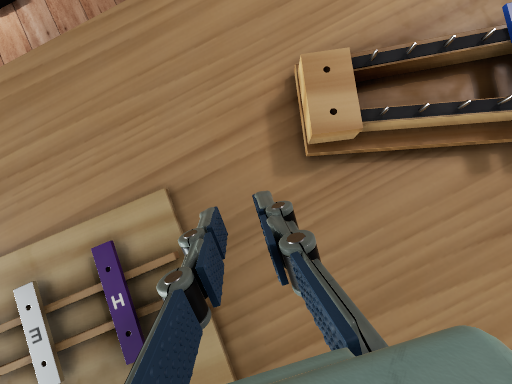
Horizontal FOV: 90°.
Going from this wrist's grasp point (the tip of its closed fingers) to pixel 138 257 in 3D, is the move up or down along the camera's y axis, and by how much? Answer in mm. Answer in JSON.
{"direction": "down", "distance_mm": 48}

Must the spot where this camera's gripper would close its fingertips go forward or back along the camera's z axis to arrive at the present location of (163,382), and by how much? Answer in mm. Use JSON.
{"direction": "back", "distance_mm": 91}

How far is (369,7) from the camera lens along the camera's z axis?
0.308 m

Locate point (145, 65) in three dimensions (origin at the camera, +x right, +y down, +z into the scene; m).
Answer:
(-0.136, -0.156, 0.317)

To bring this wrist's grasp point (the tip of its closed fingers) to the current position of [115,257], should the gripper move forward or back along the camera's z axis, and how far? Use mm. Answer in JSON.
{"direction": "forward", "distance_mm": 95}

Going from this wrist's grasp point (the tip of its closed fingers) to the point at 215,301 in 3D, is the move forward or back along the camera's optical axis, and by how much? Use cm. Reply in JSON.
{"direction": "back", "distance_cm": 4.7}

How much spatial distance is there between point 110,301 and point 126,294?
18 mm

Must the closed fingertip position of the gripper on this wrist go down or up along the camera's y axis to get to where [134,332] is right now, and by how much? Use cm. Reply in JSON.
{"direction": "down", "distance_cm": 11.5}

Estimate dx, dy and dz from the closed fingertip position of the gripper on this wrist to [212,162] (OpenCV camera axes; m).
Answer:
(-0.040, -0.057, 0.127)

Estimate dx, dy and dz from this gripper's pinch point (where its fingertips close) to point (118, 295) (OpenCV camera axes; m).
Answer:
(-0.128, 0.081, 0.090)

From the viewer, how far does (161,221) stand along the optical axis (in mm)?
283

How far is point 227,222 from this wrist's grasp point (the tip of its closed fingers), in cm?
12.0

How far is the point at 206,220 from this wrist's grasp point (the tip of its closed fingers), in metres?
0.023

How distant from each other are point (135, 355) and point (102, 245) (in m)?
0.113

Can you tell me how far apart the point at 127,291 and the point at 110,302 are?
1.9 centimetres

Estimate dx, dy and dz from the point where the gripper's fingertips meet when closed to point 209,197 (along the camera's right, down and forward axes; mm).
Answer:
(-43, -17, 122)

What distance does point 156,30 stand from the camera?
323mm

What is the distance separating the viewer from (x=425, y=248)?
0.269 metres

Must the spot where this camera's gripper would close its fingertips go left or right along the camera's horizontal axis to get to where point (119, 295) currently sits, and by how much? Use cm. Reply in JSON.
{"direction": "left", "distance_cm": 12.7}

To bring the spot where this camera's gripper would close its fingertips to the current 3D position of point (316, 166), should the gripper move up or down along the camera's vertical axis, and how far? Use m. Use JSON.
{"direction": "up", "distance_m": 0.052}
